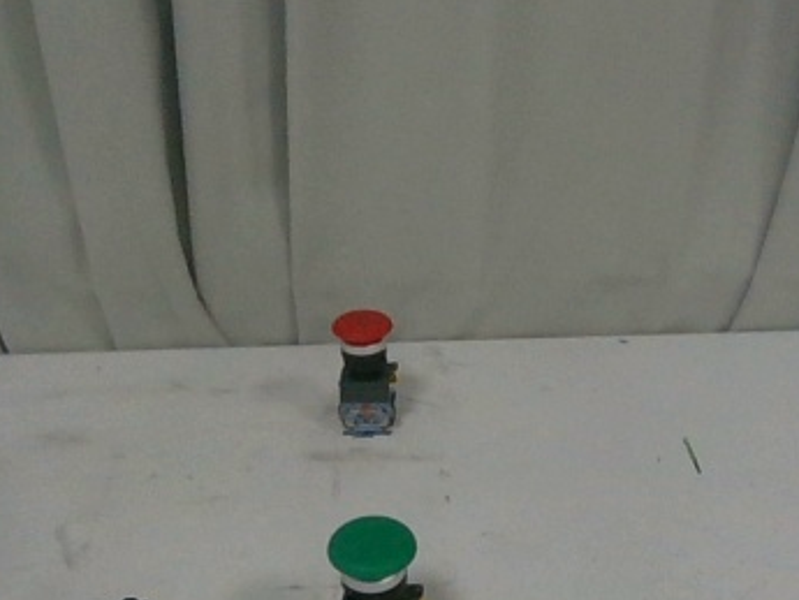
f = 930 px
Ignore everything else; how wide is the cap @ x=369, y=547? Answer in centimeters.
Looks like 3.6 cm.
